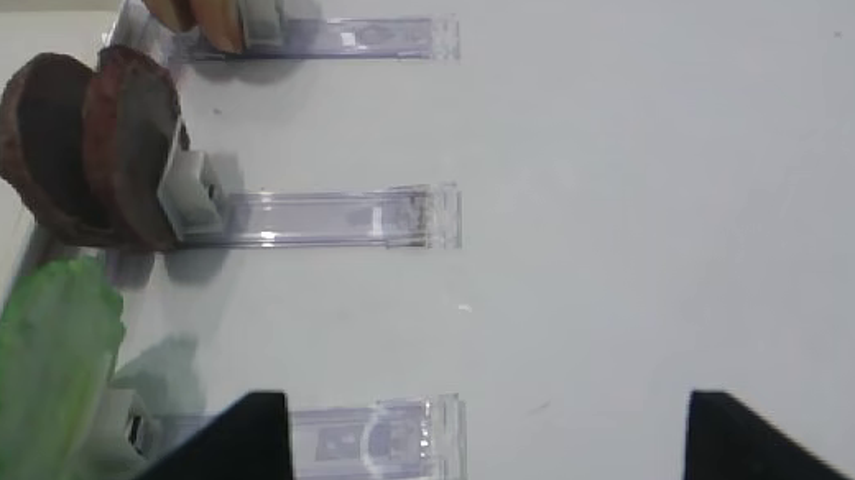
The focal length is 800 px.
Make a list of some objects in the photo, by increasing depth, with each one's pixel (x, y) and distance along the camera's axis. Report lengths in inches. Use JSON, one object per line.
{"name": "clear plastic rail", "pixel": [403, 216], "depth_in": 16.4}
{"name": "clear plastic rail", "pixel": [411, 38], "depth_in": 19.8}

